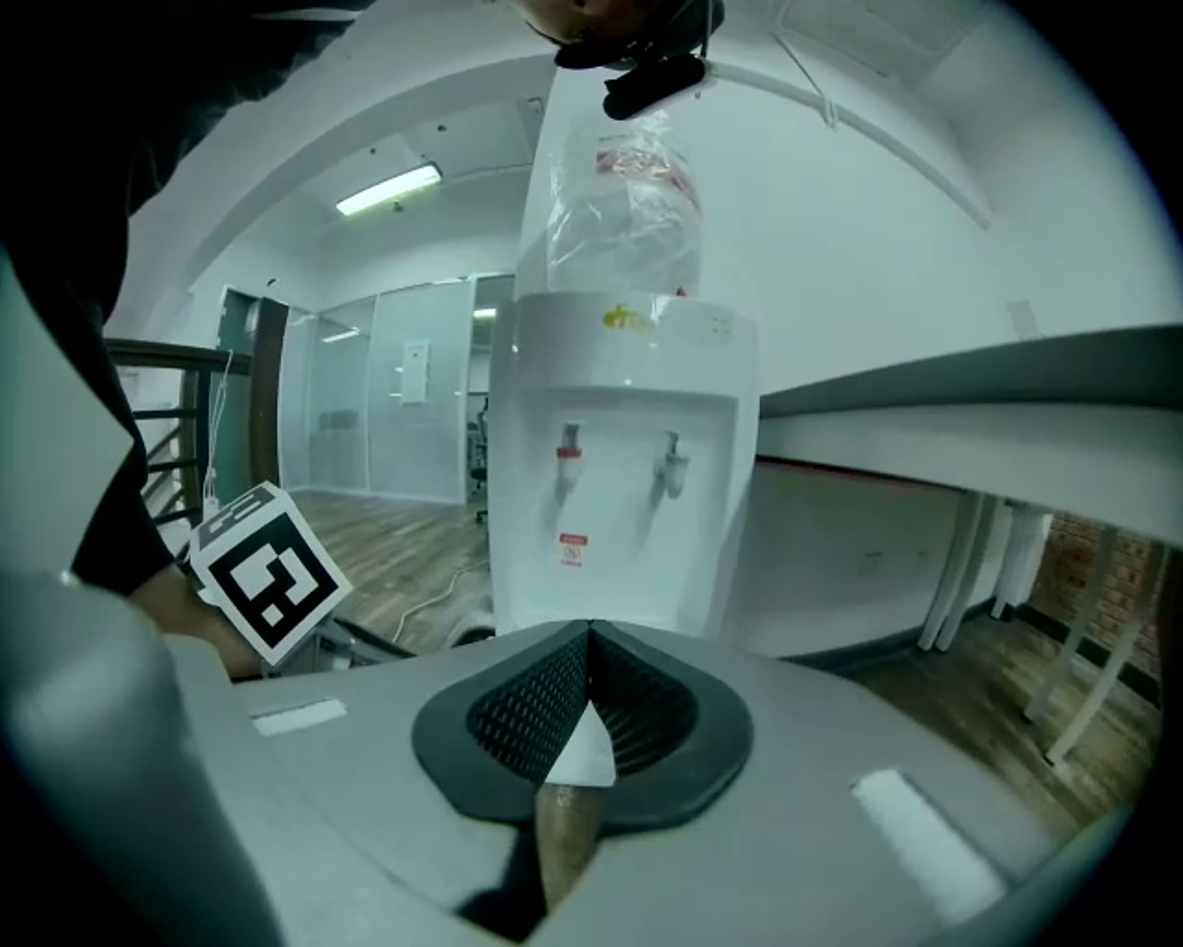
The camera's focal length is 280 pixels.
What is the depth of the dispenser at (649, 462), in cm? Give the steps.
Real span ≈ 28.9 cm
Edge pixels: (488, 461), (750, 464)
Span in pixels = √((750 − 488)² + (464 − 461)²) = 262 px
Depth = focal length × real span / span in pixels = 280 × 28.9 / 262 = 30.9 cm
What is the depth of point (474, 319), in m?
2.34
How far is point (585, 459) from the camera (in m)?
0.31
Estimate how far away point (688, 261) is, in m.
0.30
